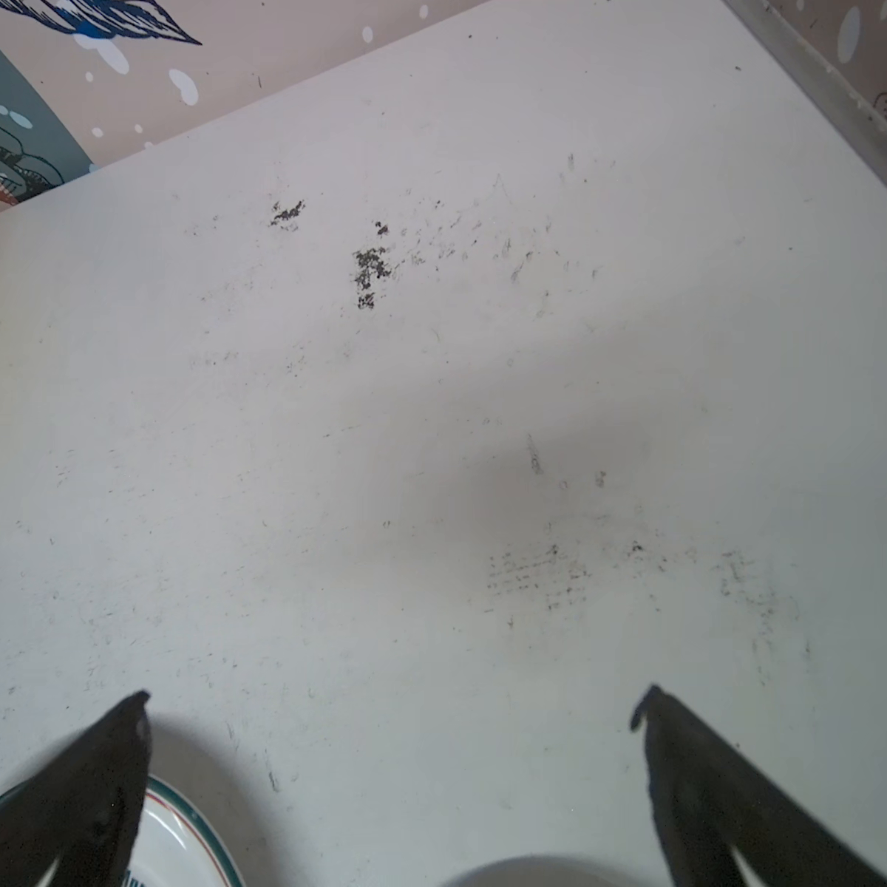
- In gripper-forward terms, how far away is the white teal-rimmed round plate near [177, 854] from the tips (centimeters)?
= 5.8
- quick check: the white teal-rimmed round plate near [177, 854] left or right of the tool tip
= left
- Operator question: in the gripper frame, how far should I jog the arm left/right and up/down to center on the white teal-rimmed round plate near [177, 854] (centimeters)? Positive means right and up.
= (-9.7, -16.7)
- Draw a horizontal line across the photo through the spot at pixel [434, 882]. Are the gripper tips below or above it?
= above
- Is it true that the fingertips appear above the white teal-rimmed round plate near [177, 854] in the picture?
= yes
